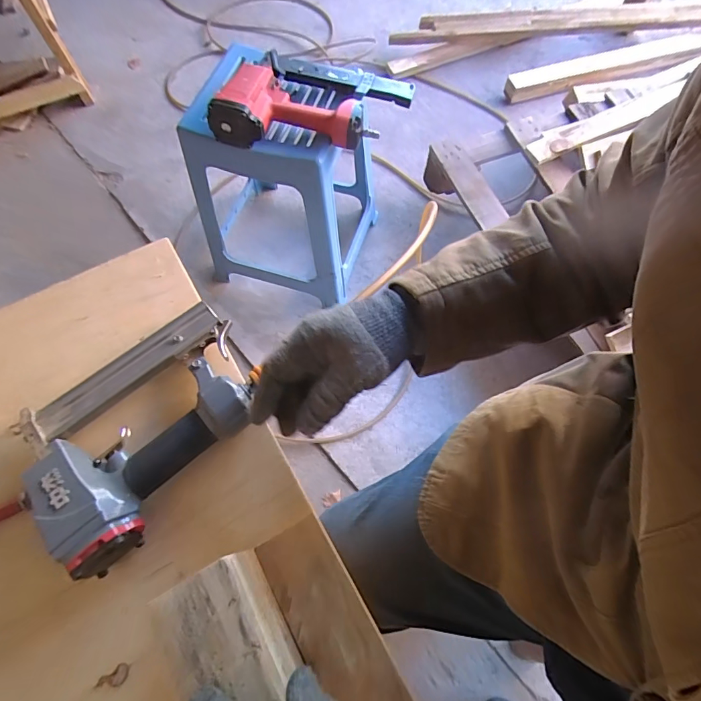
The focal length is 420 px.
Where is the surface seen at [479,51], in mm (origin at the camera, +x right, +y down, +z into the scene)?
(414, -961, 1358)

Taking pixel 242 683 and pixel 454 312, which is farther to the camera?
pixel 454 312

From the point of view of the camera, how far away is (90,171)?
123.4 centimetres

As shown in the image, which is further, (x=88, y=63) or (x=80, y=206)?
(x=88, y=63)

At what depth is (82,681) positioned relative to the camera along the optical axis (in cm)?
35.1

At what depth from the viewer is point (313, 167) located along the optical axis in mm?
764

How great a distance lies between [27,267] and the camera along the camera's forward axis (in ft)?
3.62

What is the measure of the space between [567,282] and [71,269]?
3.969 feet

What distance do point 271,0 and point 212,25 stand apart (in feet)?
0.70

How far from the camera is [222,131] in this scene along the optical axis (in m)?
0.73

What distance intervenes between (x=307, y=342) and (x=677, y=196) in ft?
0.77

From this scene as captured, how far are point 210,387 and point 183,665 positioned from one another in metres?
0.21

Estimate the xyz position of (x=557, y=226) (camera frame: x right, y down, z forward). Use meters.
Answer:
(0.168, -0.101, 0.342)

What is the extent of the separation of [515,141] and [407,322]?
3.271 ft

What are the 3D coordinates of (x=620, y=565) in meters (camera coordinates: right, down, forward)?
(0.190, 0.151, 0.297)

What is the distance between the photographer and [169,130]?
1269 mm

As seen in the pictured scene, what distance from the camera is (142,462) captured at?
0.37 m

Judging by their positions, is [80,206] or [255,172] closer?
[255,172]

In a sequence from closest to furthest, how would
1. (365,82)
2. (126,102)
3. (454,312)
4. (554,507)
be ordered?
(454,312) → (554,507) → (365,82) → (126,102)

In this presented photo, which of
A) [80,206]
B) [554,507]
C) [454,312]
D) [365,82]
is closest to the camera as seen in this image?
[454,312]

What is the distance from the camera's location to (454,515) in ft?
1.42

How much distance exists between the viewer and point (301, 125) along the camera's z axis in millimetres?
746

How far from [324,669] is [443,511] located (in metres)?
0.18
